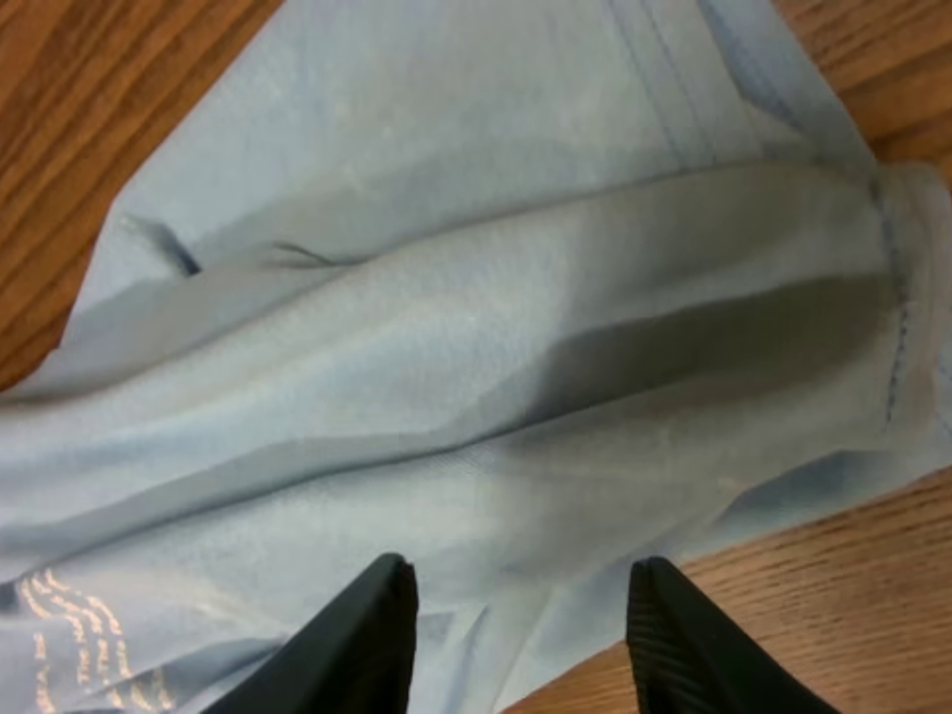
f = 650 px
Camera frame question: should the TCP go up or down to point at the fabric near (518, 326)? up
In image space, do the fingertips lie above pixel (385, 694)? yes
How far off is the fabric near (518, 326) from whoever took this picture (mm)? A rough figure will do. 154 mm
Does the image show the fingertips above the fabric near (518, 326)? no
